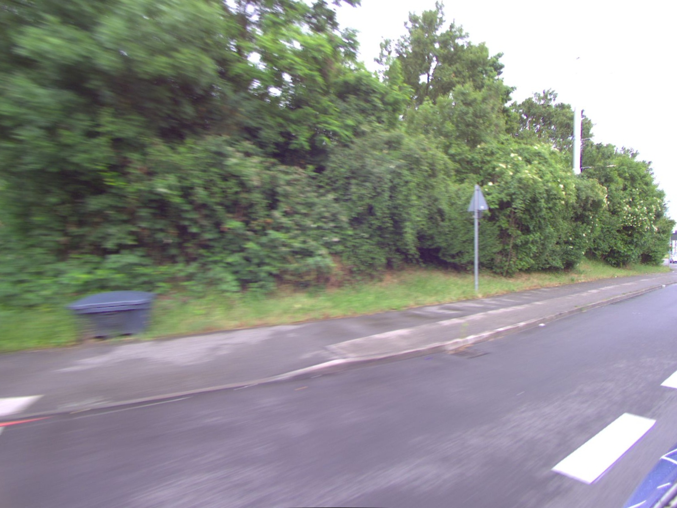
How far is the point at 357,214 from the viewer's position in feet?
36.0

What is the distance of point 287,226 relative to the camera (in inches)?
395

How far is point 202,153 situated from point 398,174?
4.78m

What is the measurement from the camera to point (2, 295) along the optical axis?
7.91 metres

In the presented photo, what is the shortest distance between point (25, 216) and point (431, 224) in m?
10.4

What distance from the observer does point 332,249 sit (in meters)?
10.6

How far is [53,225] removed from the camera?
8.56 meters

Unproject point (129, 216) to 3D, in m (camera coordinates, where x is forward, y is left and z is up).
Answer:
(8.84, 4.41, 0.76)

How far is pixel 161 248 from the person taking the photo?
9.72 metres

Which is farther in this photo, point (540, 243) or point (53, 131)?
point (540, 243)

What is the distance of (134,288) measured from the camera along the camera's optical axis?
8.47m

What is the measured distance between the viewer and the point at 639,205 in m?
25.3

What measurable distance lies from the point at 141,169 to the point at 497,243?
1278 centimetres

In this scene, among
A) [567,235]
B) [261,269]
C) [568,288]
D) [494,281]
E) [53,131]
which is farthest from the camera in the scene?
[567,235]

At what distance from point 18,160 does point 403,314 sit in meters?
7.96

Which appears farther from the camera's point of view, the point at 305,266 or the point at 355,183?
the point at 355,183

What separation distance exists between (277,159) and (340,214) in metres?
2.53

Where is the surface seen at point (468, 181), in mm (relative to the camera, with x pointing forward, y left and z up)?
(16062, -4973, 2652)

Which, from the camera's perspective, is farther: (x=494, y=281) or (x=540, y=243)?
(x=540, y=243)

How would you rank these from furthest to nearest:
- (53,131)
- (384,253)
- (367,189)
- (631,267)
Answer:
(631,267)
(384,253)
(367,189)
(53,131)

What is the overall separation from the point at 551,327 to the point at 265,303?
19.2 feet

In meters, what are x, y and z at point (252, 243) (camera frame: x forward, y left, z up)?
(9.66, 1.97, 0.23)

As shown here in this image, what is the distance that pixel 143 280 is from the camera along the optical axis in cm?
862
